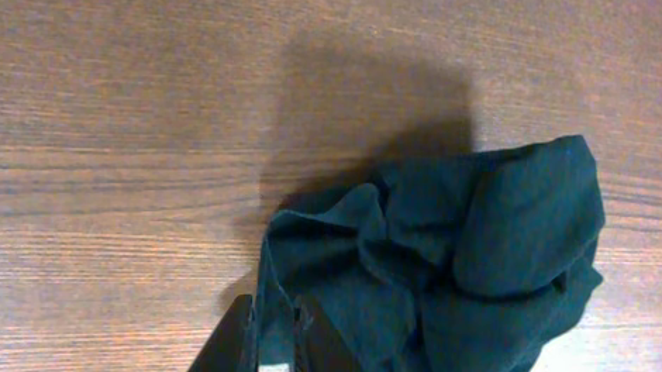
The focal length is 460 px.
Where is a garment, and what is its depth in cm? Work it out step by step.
Location: (440, 252)
Edges: (259, 272), (596, 272)
Size in the image = 596 - 259 = 337 px
Physical size ≈ 17.3 cm
Distance = focal length · physical size / size in the image = 460 · 17.3 / 337 = 23.6 cm
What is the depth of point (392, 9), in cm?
24.7
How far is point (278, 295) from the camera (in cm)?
23.3
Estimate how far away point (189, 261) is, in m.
0.23
